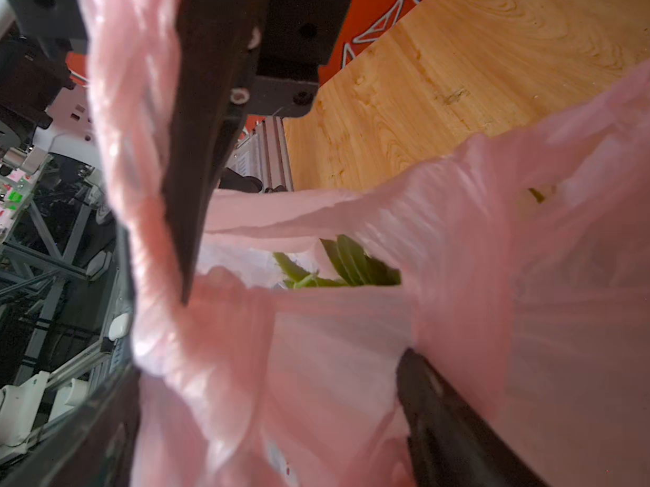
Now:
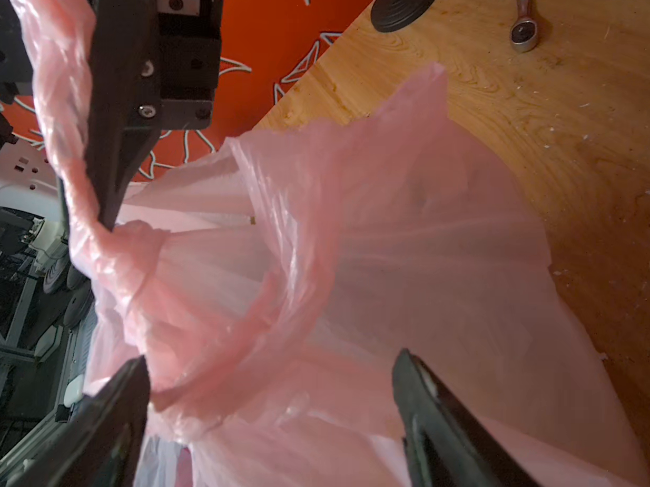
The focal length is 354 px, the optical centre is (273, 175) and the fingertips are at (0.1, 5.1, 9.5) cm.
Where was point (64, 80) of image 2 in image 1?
[138, 61]
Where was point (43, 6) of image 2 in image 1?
out of view
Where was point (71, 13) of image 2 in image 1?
out of view
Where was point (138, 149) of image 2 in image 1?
[224, 149]
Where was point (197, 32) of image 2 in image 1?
out of view
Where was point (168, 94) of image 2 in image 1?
[264, 70]
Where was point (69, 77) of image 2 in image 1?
[146, 56]
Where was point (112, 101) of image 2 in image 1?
[210, 101]
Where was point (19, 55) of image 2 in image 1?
[71, 8]
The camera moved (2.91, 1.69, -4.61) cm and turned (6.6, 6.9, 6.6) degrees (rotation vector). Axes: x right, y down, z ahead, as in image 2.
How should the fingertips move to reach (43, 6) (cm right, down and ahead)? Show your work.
In image 1: out of view, so can't triangulate
Depth by eye ≈ 10.0 cm
Right of the camera ≈ -6.5 cm
Down from the camera ≈ -4.4 cm
From the fingertips = (right, down, depth) − fingertips = (-6.5, -4.4, 10.0) − (0.1, 5.1, 9.5) = (-6.6, -9.5, 0.5) cm
Would the fingertips close on that exact spot? no
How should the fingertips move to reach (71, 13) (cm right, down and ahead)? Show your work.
In image 1: out of view, so can't triangulate
Depth by eye ≈ 10.2 cm
Right of the camera ≈ -5.8 cm
Down from the camera ≈ -4.3 cm
From the fingertips = (right, down, depth) − fingertips = (-5.8, -4.3, 10.2) − (0.1, 5.1, 9.5) = (-5.9, -9.4, 0.7) cm
Would the fingertips close on that exact spot? no
